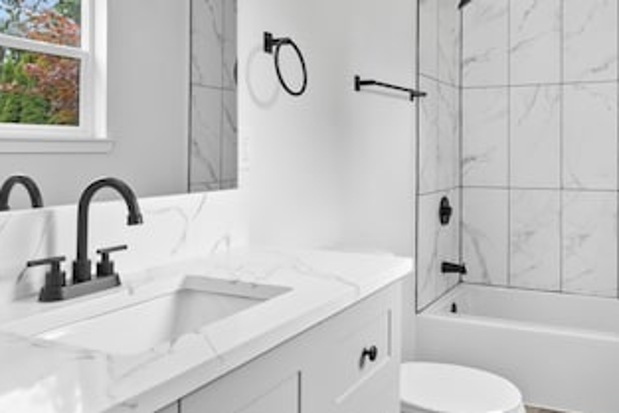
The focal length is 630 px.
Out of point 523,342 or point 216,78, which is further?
point 523,342

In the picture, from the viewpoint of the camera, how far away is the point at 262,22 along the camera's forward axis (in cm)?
188

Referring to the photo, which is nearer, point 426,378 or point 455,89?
point 426,378

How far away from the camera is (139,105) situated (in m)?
1.49

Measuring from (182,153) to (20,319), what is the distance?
60 centimetres

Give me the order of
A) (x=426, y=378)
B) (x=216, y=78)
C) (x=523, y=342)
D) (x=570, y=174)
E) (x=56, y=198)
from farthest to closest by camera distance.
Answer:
(x=570, y=174) > (x=523, y=342) > (x=426, y=378) > (x=216, y=78) > (x=56, y=198)

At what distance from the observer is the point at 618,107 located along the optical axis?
329cm

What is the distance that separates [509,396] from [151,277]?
116cm

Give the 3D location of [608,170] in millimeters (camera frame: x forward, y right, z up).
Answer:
(3354, 1657, 196)

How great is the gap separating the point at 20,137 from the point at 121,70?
29 centimetres

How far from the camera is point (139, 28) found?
1473mm

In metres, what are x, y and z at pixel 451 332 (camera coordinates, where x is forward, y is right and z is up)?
(3.05, 0.69, -0.60)

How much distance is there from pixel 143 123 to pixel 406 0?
178cm

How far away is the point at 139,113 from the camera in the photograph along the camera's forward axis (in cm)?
149

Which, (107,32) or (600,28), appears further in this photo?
(600,28)

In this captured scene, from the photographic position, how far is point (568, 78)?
341 cm

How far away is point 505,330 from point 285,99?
5.34 ft

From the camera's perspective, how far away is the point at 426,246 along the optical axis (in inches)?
127

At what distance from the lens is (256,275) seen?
1432 mm

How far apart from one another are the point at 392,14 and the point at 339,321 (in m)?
1.84

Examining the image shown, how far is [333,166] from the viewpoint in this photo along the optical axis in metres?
2.31

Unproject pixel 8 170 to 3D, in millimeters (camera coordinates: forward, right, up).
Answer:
(1220, -543, 69)

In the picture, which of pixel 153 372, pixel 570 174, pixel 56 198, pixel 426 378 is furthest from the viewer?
pixel 570 174
